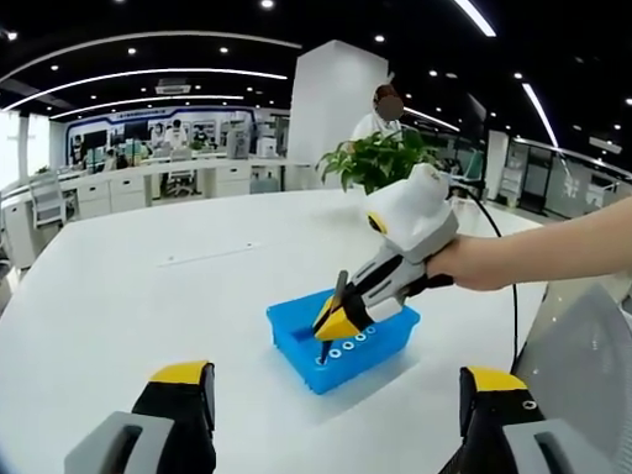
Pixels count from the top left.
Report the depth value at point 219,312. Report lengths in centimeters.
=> Point 219,312 sits about 37.6 cm away.
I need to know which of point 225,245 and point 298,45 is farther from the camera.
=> I'd go with point 298,45.
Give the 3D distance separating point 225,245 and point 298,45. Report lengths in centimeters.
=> ~387.5 cm
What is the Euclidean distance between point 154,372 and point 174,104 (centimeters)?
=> Just about 615.8 cm.
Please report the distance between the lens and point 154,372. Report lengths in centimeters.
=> Depth: 24.5 cm.
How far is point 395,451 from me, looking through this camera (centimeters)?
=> Maybe 17.8 cm.
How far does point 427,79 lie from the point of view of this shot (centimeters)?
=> The camera is 357.2 cm from point 427,79.
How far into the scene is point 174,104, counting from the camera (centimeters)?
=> Close to 463.0 cm.
